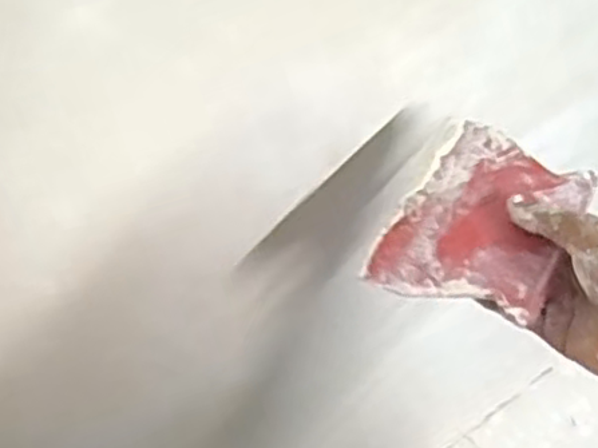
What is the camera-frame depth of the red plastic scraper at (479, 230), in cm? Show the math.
Edges: (488, 126), (415, 296)
Physical size across the line of sight ≈ 10.8 cm
Size in pixels = sqrt((488 - 415)^2 + (296 - 126)^2) = 185 px
Focal length ≈ 830 px
Depth = focal length * physical size / size in pixels = 830 * 10.8 / 185 = 48.5 cm
